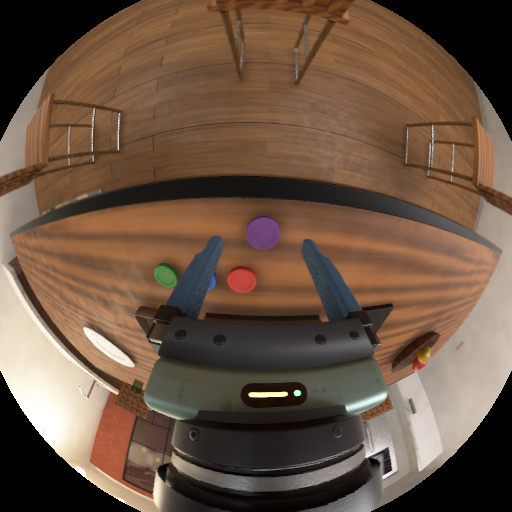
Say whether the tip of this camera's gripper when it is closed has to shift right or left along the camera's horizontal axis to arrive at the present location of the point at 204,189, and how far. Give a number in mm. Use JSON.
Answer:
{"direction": "left", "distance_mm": 64}

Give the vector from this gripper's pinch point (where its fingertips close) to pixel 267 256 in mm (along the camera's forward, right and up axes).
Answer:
(50, 8, -12)

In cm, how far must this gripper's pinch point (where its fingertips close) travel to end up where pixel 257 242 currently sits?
3.1

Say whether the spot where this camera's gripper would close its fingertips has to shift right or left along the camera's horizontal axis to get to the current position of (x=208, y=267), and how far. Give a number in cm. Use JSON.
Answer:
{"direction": "left", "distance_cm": 4.0}

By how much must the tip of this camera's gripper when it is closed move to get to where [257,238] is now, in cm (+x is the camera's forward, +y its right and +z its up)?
(2.8, -0.5, 0.9)

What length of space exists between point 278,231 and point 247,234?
3.6cm

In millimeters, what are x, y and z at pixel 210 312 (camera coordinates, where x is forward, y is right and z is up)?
(273, -79, -97)

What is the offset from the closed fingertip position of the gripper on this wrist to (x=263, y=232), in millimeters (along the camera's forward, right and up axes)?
(24, 2, 16)

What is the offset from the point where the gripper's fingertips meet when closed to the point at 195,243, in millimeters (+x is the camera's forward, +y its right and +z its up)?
(42, -85, 5)

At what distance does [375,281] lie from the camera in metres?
0.24

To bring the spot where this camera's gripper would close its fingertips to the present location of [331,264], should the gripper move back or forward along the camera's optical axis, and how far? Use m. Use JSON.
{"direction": "back", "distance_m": 0.047}

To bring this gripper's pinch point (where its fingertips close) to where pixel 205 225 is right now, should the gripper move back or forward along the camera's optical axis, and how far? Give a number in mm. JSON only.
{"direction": "forward", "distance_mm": 30}

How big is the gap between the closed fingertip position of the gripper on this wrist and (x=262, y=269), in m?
0.07

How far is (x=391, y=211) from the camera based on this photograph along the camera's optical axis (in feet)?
0.58

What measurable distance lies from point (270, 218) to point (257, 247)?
0.125 ft

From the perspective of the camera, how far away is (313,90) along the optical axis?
64.5 cm

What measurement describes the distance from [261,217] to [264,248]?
3.8 cm

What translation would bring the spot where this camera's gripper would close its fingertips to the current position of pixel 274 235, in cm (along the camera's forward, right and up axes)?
(2.6, 1.5, 1.2)

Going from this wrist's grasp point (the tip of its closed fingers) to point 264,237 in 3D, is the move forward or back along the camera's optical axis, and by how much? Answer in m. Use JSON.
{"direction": "forward", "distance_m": 0.027}

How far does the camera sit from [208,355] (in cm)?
4.8
